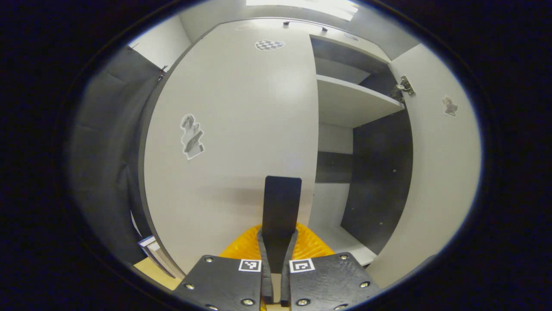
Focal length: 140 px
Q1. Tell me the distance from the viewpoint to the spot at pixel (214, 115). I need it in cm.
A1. 15.4 centimeters, roughly.

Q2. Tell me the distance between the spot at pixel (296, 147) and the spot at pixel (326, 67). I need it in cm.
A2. Roughly 37.9 centimeters in a straight line.

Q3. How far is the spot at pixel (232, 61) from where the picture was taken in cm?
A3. 15.9 centimeters from the camera.

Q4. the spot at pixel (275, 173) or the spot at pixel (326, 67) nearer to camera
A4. The spot at pixel (275, 173), by the look of it.

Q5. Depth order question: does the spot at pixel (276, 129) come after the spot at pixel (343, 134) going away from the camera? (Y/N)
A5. N

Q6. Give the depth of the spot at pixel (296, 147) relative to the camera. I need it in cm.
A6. Depth: 15.7 centimeters.

